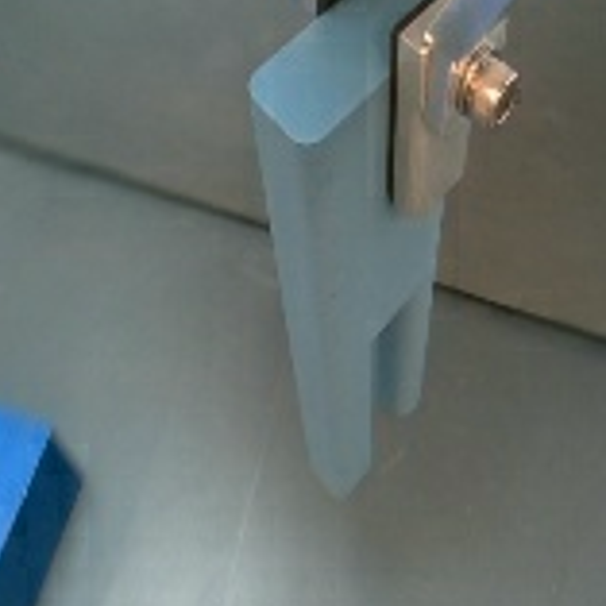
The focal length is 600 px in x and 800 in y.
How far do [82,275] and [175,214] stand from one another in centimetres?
6.5

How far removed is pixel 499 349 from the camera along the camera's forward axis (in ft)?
1.211

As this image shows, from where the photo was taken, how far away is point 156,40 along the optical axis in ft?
1.290

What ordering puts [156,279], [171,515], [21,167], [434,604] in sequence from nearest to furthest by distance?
[434,604], [171,515], [156,279], [21,167]

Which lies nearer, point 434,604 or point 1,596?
point 1,596

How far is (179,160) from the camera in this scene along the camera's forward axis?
16.06 inches

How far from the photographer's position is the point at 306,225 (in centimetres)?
14.4

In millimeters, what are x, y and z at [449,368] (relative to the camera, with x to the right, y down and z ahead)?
(90, 30, 365)

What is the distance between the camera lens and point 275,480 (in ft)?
1.118

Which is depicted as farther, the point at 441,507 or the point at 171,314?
the point at 171,314

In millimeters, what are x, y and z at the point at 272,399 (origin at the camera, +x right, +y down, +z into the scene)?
(-17, 42, 360)

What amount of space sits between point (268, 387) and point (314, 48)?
0.240 m

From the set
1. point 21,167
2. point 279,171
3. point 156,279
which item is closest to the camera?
point 279,171

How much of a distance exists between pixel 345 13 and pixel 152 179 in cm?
29.7

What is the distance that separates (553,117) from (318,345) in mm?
237

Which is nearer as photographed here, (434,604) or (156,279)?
(434,604)

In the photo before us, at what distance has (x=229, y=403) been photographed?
360 millimetres

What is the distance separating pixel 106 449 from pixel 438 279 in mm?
211

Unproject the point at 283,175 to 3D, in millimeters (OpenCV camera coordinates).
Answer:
(-4, -22, 140)

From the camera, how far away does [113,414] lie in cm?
35.8

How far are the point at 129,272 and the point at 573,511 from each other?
0.949 ft

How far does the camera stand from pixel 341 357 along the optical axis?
7.31 inches

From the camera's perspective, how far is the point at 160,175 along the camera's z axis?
0.414 metres
